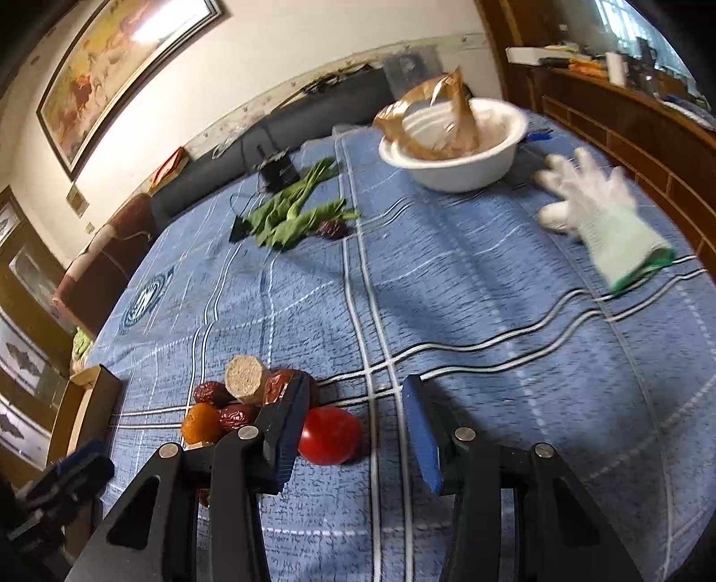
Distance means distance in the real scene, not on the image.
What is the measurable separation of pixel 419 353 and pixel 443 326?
0.03m

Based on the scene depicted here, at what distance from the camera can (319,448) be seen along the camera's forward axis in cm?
11.0

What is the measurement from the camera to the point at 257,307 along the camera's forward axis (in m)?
0.22

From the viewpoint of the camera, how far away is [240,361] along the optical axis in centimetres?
16.4

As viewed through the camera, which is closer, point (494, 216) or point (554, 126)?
point (494, 216)

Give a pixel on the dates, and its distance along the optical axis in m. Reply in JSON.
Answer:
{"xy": [235, 413], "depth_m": 0.144}

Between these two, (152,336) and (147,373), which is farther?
(152,336)

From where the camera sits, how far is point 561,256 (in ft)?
0.45

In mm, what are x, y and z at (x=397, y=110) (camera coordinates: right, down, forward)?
(38, -174, 193)

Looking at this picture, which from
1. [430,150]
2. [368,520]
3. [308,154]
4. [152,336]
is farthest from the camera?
[308,154]

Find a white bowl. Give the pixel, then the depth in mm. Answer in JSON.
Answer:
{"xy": [465, 173], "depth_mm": 189}

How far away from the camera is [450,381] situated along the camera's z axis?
11.9 centimetres

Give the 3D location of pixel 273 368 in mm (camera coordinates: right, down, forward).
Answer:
(-55, 40, 178)

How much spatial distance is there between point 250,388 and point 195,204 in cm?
147.8

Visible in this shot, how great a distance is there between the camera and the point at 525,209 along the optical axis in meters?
0.18

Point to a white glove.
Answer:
(604,219)

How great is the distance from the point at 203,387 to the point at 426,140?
0.28m

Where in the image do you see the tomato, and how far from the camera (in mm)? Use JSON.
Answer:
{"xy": [330, 435], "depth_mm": 111}

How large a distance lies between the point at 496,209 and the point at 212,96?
1.61 meters

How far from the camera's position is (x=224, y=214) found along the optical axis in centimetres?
45.1

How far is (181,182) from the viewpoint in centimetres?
117.9
